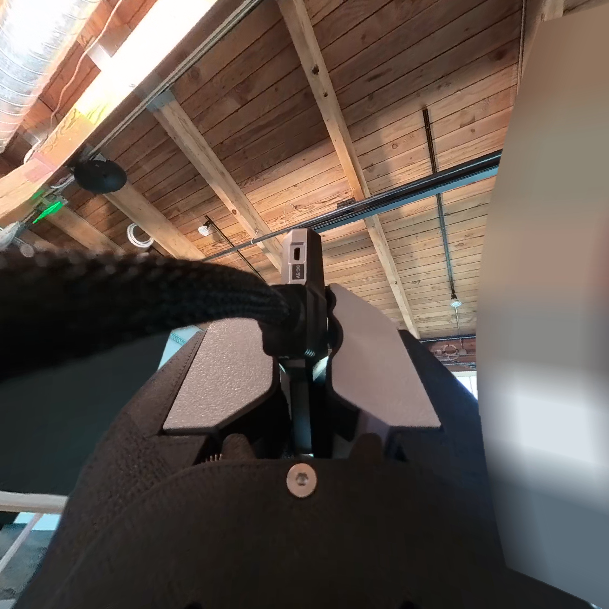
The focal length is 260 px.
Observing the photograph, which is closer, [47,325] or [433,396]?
[47,325]

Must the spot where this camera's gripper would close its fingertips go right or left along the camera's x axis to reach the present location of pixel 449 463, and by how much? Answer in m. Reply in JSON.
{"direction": "right", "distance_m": 0.032}

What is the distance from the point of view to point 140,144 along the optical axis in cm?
259.0

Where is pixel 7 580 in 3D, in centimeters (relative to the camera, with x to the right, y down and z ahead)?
(-235.7, 219.5, 202.9)

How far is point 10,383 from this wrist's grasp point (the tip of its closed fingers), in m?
0.602

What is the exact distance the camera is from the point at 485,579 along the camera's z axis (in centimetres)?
3.8

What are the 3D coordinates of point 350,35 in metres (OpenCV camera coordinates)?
(0.309, -1.810, 1.720)

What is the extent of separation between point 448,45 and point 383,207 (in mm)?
1046

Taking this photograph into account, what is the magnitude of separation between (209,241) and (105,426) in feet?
10.907

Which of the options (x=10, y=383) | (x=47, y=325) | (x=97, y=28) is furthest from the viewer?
(x=97, y=28)

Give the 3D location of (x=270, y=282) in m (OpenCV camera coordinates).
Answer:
(-0.533, -0.337, 3.959)

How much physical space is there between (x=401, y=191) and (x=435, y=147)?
52.2 centimetres

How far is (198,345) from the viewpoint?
0.284 feet

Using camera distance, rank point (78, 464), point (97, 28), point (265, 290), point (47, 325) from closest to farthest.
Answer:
point (47, 325) → point (265, 290) → point (78, 464) → point (97, 28)

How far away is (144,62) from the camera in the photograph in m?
1.144

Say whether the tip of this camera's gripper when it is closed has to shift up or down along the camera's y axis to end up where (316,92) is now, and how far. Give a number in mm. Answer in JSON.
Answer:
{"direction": "up", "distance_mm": 1467}

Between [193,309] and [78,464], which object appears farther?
[78,464]

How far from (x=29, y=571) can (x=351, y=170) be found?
4.446m

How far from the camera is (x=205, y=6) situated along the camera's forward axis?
0.990 meters

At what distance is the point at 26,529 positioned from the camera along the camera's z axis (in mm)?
421

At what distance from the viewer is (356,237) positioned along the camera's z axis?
9.943 ft

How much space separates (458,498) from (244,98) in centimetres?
275.8

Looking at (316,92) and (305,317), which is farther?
(316,92)

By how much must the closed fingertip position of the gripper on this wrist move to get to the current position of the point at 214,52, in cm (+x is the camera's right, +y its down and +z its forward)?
(-67.5, -188.4, 177.6)

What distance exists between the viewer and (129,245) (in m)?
3.869

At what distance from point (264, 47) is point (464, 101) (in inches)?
59.53

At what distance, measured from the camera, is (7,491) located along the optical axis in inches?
15.26
